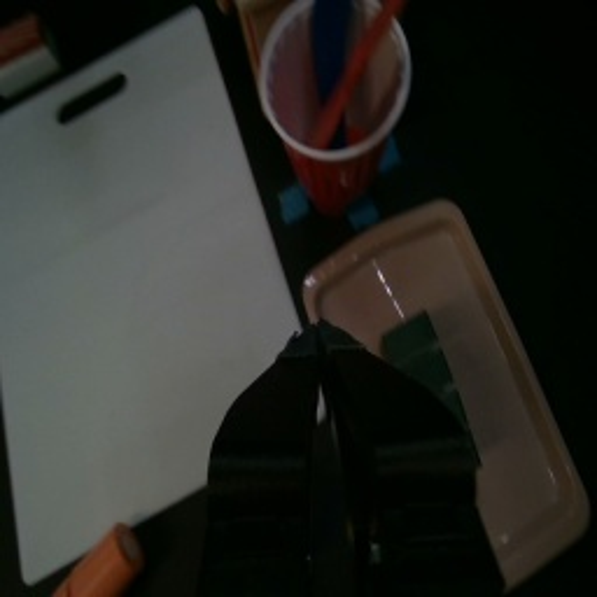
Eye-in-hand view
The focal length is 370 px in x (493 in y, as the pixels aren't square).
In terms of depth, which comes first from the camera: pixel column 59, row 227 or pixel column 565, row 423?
pixel column 565, row 423
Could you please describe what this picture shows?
A dark gripper is above a dark surface holding a white board with a handle slot, a pinkish tray with a green object in it, a red cup containing blue and red items, and a few orange objects near the edges.
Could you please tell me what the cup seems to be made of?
Plastic, by the look of it
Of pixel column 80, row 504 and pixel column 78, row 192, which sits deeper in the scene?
pixel column 78, row 192
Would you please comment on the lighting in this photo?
The photo is dim and underexposed, with much of the background nearly black.
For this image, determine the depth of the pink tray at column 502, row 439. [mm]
about 286 mm
